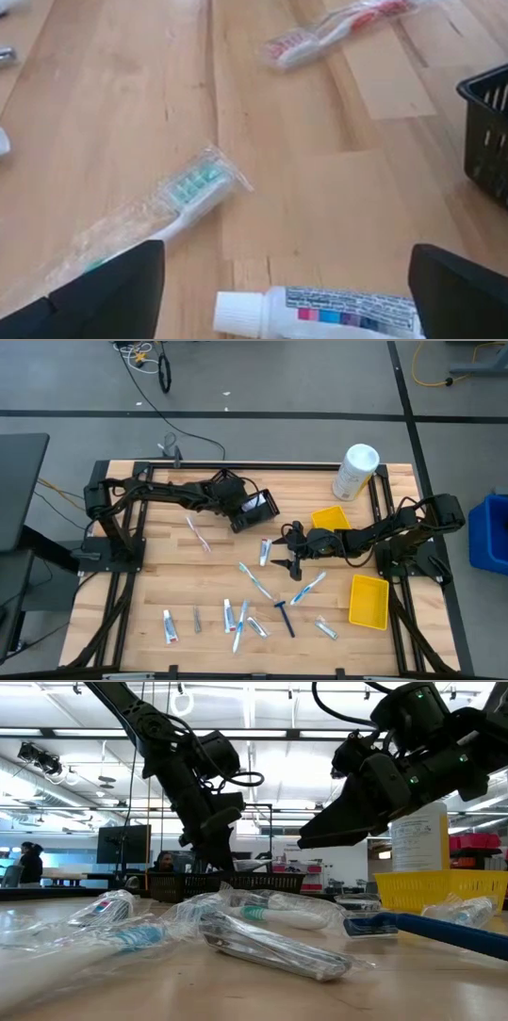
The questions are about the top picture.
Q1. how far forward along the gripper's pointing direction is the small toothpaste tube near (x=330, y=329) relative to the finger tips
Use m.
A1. 0.047 meters

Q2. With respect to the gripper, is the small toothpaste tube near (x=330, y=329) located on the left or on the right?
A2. right

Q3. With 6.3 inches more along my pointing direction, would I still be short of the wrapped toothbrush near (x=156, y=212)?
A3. nope

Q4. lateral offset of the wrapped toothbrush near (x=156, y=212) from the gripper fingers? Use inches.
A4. 2.3 inches to the left

